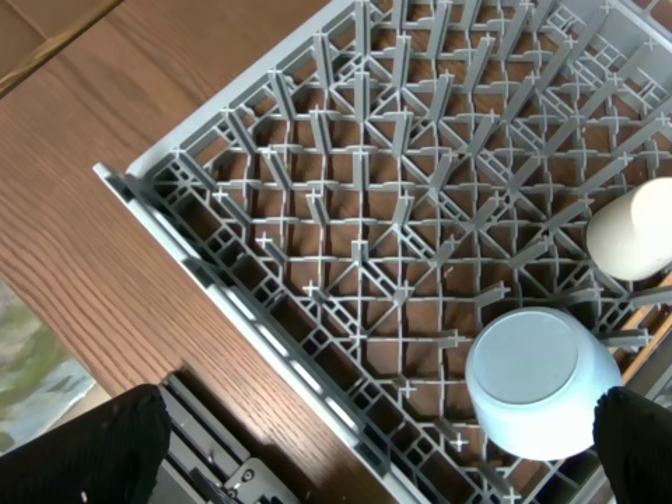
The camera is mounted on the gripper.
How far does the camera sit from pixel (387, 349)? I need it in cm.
Roughly 42.6cm from the viewpoint.
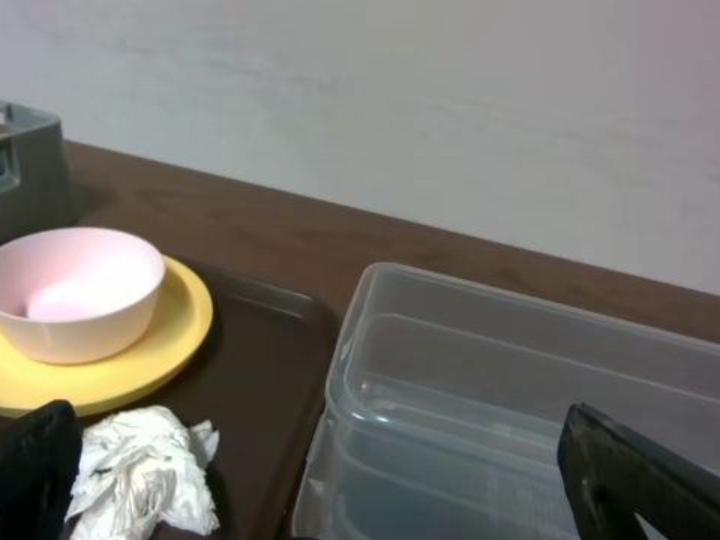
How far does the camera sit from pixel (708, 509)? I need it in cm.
Roughly 6.6cm from the viewpoint.
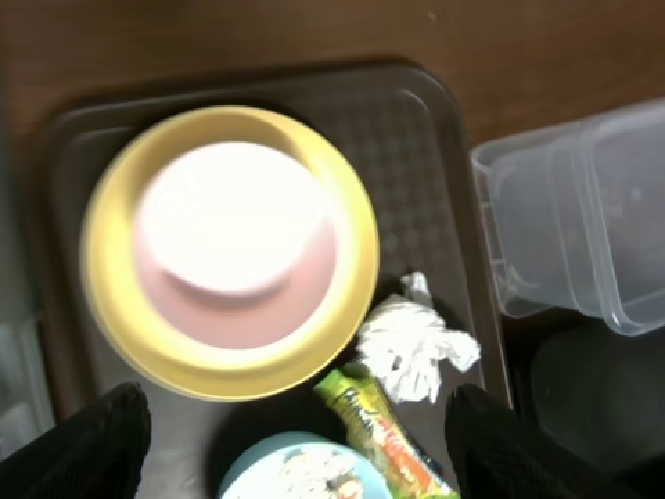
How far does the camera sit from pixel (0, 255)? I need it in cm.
Roughly 21.7cm from the viewpoint.
